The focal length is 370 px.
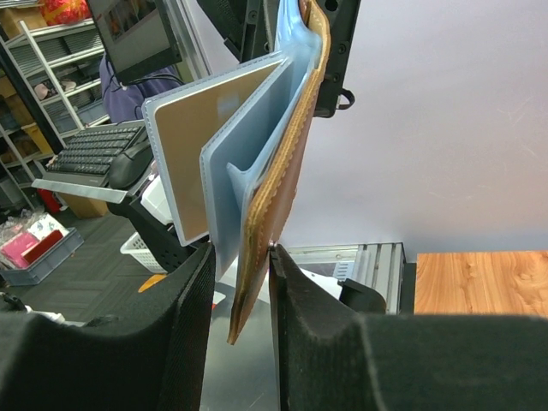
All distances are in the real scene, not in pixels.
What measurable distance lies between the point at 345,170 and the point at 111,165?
430 millimetres

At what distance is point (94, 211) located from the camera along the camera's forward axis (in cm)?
383.3

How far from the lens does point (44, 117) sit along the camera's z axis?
3.779m

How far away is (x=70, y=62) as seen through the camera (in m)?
3.829

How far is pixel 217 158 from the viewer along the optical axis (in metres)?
0.110

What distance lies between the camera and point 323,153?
2.392 feet

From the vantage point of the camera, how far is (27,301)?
2.771 m

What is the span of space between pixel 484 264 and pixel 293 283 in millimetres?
678

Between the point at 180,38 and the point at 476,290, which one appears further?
the point at 180,38

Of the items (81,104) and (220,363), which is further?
(81,104)

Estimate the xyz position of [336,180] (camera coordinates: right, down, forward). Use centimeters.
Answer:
(12.6, -5.1, 75.1)

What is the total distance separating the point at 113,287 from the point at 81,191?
2.195 metres

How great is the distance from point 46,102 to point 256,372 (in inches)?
164.03

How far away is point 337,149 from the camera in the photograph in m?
0.715

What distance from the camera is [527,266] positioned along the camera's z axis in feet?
2.070

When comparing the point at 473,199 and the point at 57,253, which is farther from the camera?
the point at 57,253

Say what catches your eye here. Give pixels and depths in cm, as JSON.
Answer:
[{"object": "card", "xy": [189, 145], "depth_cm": 12.4}, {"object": "brown cover", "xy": [288, 154], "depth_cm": 10.8}]

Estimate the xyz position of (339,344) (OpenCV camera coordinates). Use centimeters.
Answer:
(0.7, 1.5, 4.1)
